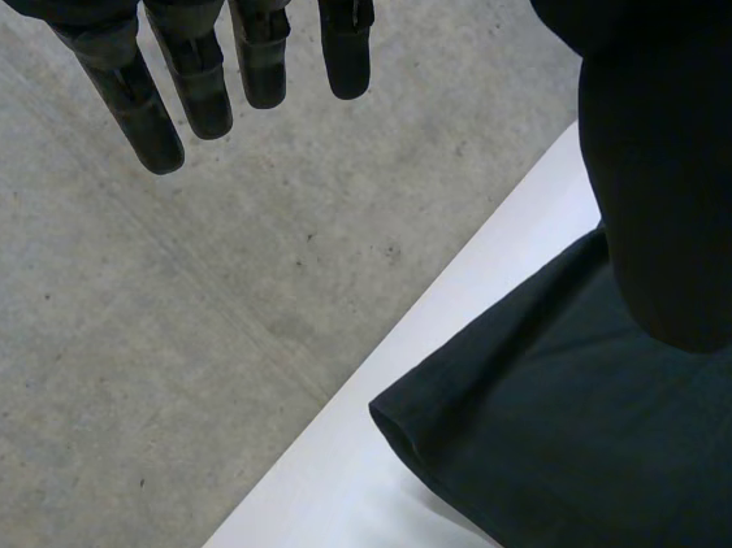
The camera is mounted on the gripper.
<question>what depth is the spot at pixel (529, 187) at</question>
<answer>The camera is 75.4 cm from the spot at pixel (529, 187).</answer>
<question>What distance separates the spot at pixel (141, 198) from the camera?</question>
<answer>60.1 cm from the camera.</answer>
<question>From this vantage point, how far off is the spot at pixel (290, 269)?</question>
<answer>Looks like 66.0 cm.</answer>
